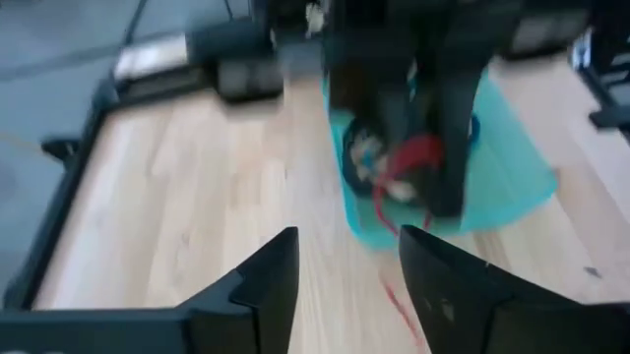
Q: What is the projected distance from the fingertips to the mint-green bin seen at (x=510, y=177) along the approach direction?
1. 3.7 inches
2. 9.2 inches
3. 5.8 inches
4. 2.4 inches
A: 2
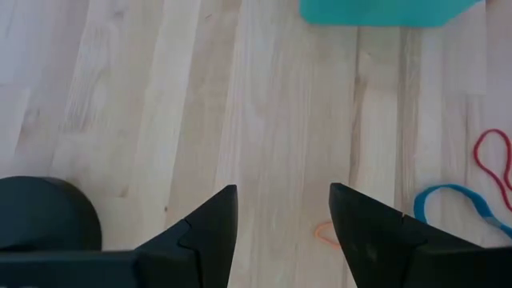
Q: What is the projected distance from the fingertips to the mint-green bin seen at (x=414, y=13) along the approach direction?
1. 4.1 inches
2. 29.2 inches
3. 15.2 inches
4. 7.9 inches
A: 4
